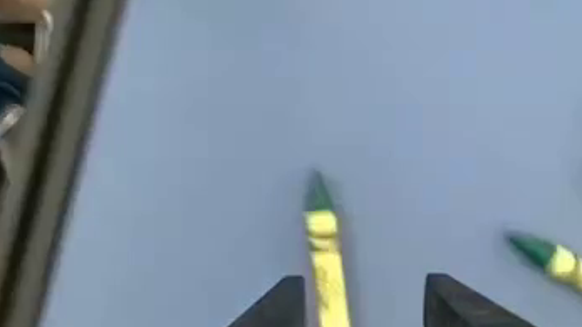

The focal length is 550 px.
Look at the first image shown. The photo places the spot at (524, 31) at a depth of 166 millimeters.
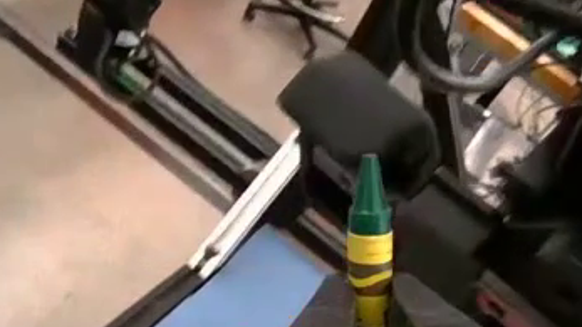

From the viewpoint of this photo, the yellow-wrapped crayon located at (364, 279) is 98 millimeters away.
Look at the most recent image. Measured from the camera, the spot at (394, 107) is 156 millimeters away.
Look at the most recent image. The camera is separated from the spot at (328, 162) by 177 millimeters.
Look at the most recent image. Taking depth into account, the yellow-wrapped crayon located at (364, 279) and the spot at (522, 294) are 70 millimeters apart.
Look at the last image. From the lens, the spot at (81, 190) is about 1509 millimeters away.
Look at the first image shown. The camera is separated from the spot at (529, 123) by 164 millimeters.
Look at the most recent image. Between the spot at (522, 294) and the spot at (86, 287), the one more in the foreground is the spot at (522, 294).
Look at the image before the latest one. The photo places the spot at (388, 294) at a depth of 162 millimeters.
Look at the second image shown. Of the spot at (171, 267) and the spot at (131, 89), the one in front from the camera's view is the spot at (131, 89).
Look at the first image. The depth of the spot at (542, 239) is 161 millimeters.
